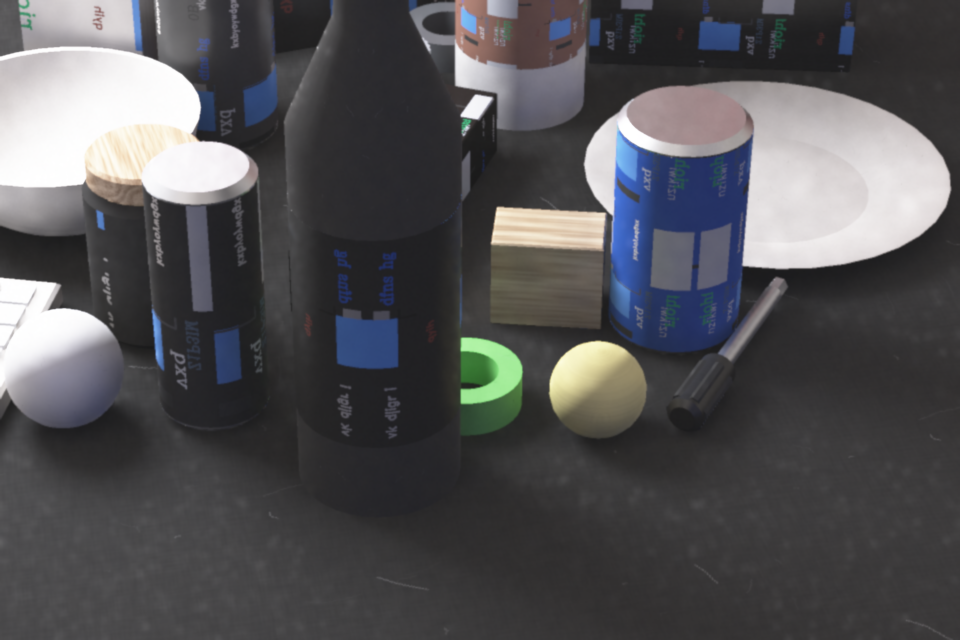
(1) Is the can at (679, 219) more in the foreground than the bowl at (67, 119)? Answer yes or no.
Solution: yes
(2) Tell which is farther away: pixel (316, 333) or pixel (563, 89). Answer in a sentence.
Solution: Seen from the camera, of pixel (316, 333) and pixel (563, 89) the further one is pixel (563, 89).
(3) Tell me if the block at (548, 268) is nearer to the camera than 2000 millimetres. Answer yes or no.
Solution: yes
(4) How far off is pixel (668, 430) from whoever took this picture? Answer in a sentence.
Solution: The camera sees pixel (668, 430) at a depth of 1158 millimetres.
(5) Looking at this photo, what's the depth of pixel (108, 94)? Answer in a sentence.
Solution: Pixel (108, 94) sits 1359 millimetres from the camera.
